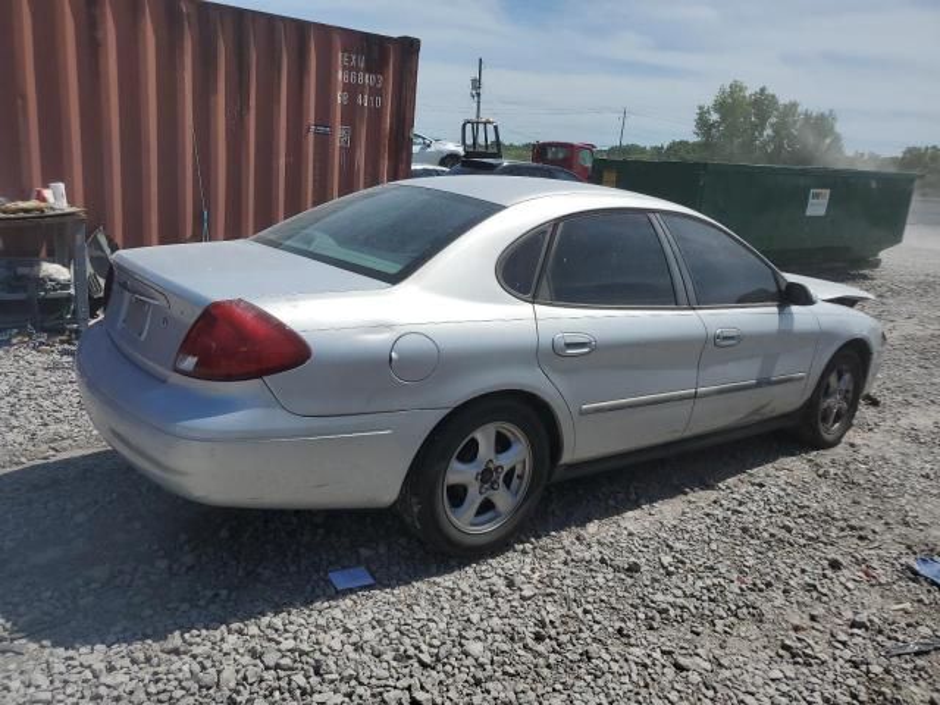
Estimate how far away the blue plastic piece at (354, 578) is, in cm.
318.7
